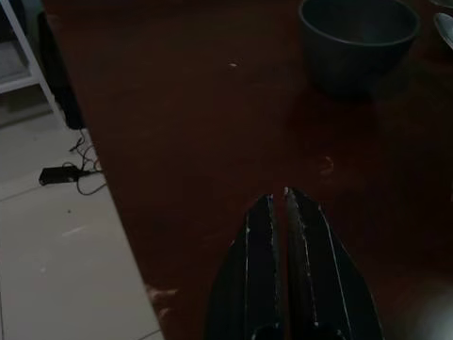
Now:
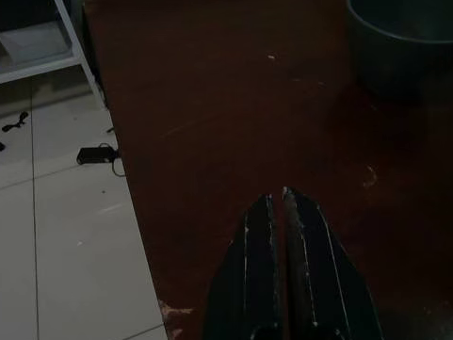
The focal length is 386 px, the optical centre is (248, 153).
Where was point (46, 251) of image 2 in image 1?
[11, 277]
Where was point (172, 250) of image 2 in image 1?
[154, 239]
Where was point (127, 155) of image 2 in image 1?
[105, 160]
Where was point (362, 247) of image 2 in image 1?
hidden
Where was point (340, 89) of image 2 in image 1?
[297, 90]
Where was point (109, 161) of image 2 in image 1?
[74, 180]
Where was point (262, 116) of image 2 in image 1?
[228, 117]
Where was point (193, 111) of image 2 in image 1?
[164, 116]
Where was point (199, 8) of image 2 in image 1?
[162, 22]
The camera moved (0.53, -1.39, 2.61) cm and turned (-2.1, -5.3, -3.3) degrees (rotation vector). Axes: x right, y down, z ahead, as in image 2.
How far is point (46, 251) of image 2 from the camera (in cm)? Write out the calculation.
In image 1: (11, 277)
Lens distortion: small
Without the rotation = (11, 277) rotated by (2.1, 5.3, 3.3) degrees = (54, 244)
Parallax in x = 54 - 46 = 8 px, too small to triangulate
Estimated depth ≈ 98.0 cm
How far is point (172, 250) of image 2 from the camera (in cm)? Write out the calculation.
In image 1: (154, 239)
Lens distortion: small
Without the rotation = (154, 239) rotated by (2.1, 5.3, 3.3) degrees = (187, 218)
Parallax in y = 218 - 250 = -32 px
Pixels from centre = 218 - 153 = 65 px
Depth = (focal length * move down - pixels from centre * move ahead) / parallax = (386 * (-1.39) - 65 * 2.61) / (-32) = (-536.54 - 169.65) / (-32) = -706.19 / (-32) = 22.1 cm
